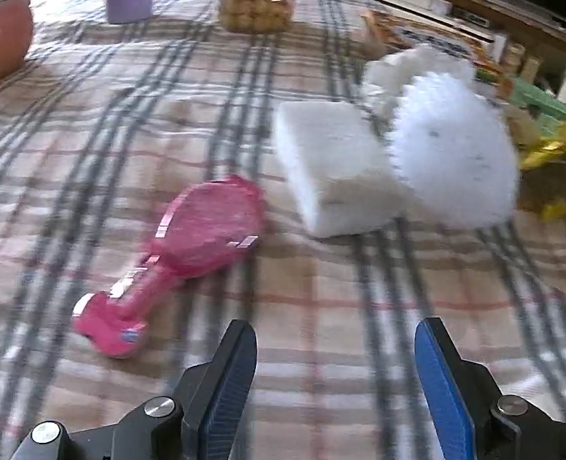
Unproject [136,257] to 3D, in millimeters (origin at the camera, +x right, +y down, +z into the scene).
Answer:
(-66, 12, 173)

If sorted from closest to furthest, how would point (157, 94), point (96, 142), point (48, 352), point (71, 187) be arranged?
1. point (48, 352)
2. point (71, 187)
3. point (96, 142)
4. point (157, 94)

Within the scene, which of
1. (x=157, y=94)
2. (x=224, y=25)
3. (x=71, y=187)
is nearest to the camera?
(x=71, y=187)

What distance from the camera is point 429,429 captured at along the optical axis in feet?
0.423

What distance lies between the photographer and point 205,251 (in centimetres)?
16.8

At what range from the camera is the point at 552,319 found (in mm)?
164

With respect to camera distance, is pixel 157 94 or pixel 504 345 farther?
pixel 157 94

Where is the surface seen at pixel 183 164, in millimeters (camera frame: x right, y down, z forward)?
(-54, -35, 212)

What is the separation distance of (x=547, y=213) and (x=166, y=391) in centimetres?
23.5

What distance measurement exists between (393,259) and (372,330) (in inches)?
1.71

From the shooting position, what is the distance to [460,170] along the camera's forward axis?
17.2 cm

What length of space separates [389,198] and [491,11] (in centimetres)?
164.0

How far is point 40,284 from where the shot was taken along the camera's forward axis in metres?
0.156

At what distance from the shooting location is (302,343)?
0.153 meters

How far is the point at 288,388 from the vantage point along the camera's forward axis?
5.47 inches

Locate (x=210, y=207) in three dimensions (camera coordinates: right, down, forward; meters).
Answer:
(-0.033, -0.010, 0.181)

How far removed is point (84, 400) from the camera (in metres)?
0.124

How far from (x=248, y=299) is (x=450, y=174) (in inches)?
4.18

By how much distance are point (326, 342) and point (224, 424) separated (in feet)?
0.257

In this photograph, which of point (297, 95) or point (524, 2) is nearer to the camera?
point (297, 95)

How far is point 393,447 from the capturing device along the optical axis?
0.407 feet

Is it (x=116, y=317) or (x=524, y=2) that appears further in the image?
(x=524, y=2)
